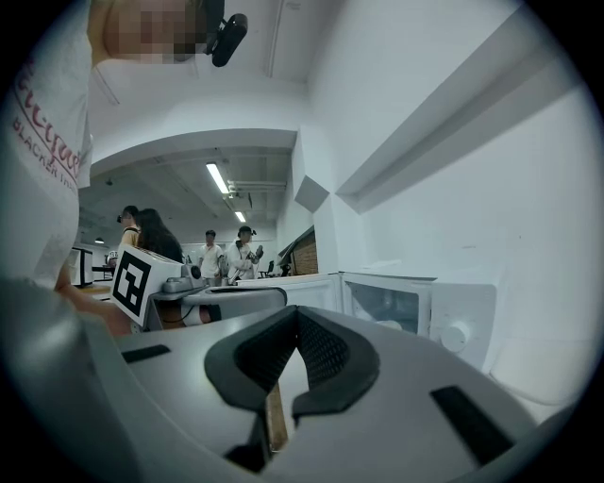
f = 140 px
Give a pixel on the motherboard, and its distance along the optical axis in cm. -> I can't find the motherboard in this picture.
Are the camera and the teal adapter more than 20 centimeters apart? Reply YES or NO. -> This photo doesn't show any teal adapter.
How far into the scene is the spot at (377, 189), counting from the camera, in cm? Roughly is fine. -> approximately 73 centimeters
Point to the microwave. -> (415, 307)
